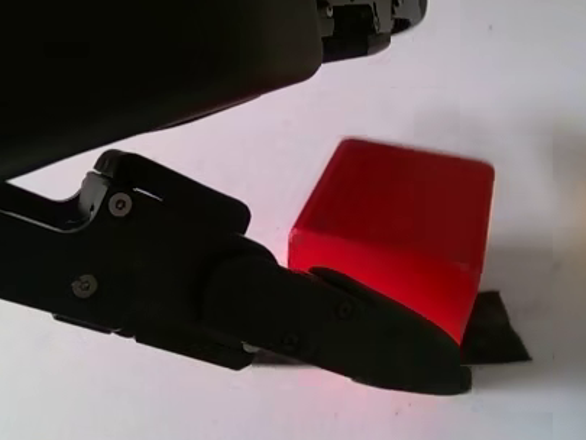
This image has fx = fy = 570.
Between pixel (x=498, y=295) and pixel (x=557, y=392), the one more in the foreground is pixel (x=557, y=392).
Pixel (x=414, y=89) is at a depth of 276 millimeters.
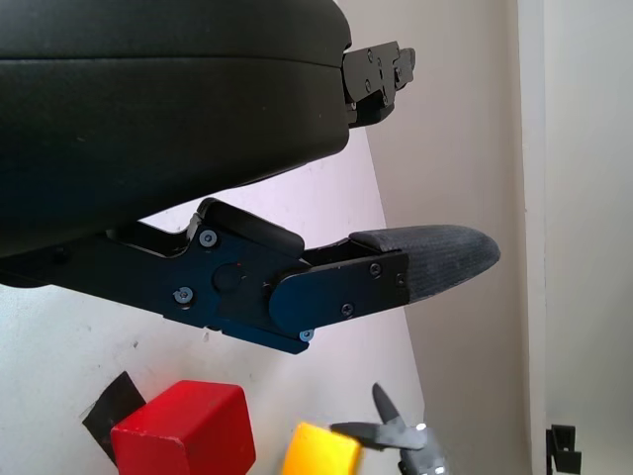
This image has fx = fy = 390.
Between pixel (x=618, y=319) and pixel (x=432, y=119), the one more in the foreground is pixel (x=432, y=119).
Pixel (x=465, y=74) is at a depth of 507 millimeters.
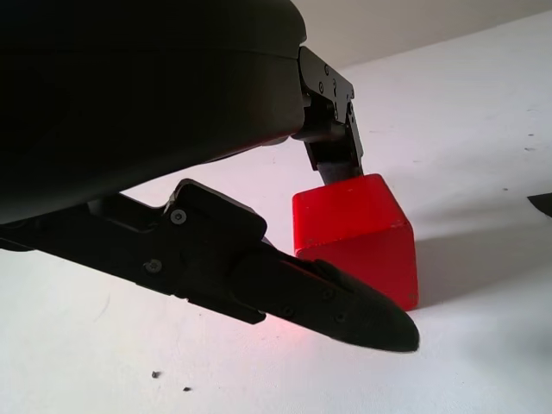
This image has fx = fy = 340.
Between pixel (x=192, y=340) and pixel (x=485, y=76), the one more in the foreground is pixel (x=192, y=340).
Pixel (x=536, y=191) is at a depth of 193 millimeters.
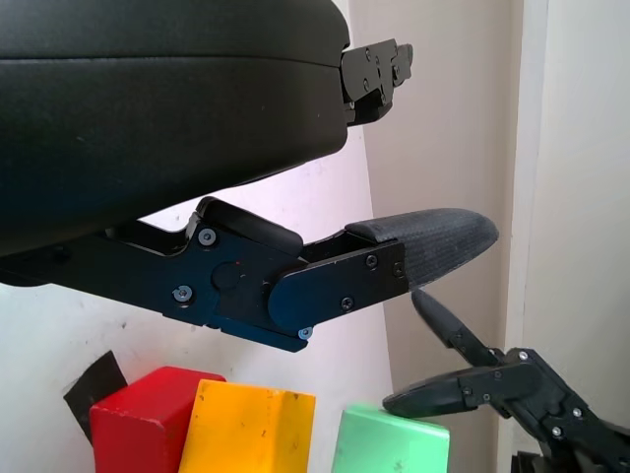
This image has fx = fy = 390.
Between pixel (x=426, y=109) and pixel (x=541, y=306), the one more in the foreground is pixel (x=426, y=109).
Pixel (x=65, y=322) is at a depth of 161 millimeters.
